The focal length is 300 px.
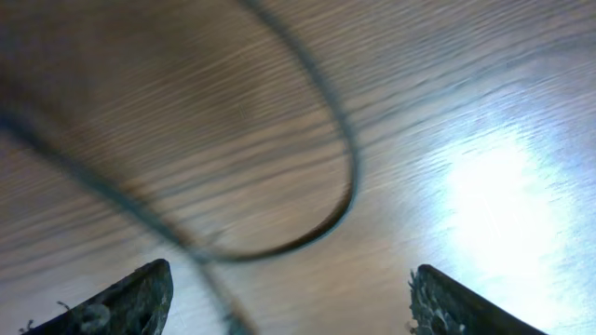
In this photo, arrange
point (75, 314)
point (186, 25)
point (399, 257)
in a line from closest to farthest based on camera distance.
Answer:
1. point (75, 314)
2. point (186, 25)
3. point (399, 257)

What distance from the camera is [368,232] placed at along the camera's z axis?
0.180m

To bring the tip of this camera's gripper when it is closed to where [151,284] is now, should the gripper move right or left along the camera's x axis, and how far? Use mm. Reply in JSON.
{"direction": "left", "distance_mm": 38}

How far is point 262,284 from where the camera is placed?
0.647ft

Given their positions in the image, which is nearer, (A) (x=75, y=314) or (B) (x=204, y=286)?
(A) (x=75, y=314)

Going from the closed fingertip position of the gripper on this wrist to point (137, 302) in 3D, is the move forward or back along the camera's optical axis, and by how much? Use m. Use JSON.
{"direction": "back", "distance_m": 0.021}

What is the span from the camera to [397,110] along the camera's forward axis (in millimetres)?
149

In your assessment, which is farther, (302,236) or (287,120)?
(302,236)

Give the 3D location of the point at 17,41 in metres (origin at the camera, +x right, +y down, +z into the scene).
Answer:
(-0.127, -0.057, 0.137)

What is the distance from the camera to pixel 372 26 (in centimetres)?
13.4

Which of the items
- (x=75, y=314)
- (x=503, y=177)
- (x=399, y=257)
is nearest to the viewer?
(x=75, y=314)

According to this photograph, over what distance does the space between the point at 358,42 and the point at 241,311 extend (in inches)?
7.25

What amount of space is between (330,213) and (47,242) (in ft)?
0.571

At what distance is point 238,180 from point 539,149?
0.161 m

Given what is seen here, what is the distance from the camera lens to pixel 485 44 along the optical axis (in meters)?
0.137

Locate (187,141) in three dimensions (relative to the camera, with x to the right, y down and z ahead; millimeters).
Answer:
(-56, -13, 156)

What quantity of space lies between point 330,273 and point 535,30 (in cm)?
16.6

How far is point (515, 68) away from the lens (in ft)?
0.462

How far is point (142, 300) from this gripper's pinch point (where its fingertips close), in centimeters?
4.3

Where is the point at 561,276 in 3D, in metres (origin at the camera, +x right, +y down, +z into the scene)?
(0.172, 0.071, 0.195)

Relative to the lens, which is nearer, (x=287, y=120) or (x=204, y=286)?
(x=287, y=120)

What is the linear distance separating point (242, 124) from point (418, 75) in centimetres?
8.8

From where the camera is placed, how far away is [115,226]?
179 millimetres

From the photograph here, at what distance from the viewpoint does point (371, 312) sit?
20.8cm

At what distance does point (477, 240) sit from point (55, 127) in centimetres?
24.4

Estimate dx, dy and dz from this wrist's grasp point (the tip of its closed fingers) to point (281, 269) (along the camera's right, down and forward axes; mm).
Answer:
(-9, 30, 97)

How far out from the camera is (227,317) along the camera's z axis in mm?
211
